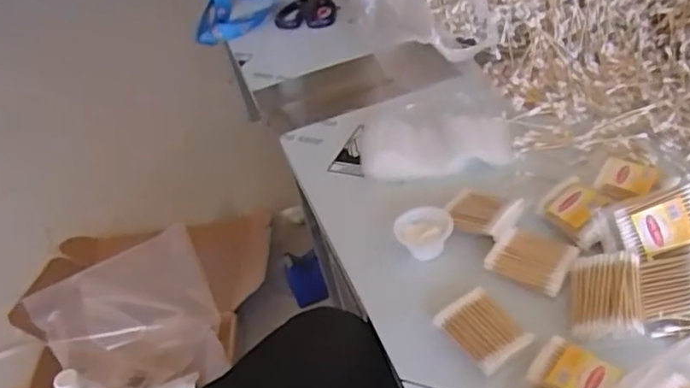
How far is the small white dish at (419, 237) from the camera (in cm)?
60.3
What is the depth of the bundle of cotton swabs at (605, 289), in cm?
52.4
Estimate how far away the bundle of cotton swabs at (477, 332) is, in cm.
52.2
